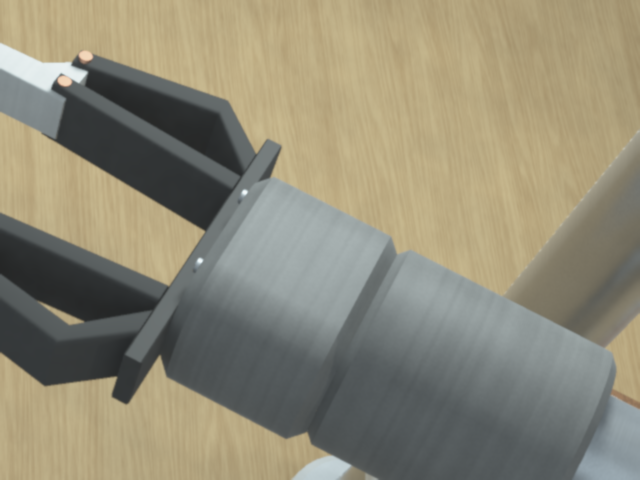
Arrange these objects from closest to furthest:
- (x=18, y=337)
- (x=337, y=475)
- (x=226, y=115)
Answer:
(x=18, y=337) → (x=226, y=115) → (x=337, y=475)

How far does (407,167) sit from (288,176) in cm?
8.7

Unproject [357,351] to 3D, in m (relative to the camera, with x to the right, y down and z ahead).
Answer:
(0.011, 0.033, 0.486)

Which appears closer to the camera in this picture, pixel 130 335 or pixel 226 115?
pixel 130 335

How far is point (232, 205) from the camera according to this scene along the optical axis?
528 mm

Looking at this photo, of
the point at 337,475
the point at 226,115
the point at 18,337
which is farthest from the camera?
the point at 337,475

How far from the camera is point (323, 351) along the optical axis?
486 millimetres

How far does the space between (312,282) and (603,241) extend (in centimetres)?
14.4

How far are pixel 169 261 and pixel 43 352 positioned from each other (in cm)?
46.1

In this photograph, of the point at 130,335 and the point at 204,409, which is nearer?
the point at 130,335

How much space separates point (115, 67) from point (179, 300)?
0.322ft

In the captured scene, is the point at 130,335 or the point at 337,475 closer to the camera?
the point at 130,335

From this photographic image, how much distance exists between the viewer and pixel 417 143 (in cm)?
106.1

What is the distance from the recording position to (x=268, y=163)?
1.787ft

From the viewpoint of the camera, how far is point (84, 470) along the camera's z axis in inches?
33.72

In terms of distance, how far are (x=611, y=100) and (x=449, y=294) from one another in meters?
0.687

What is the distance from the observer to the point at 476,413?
1.585 ft

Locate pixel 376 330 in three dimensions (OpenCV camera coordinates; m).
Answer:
(0.017, 0.027, 0.486)

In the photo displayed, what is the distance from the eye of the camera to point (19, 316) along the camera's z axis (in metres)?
0.478

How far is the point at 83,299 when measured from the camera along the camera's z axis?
0.504 meters

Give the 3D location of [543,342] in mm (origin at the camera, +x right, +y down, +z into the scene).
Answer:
(68, 31, 496)

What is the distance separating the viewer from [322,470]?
2.865 ft
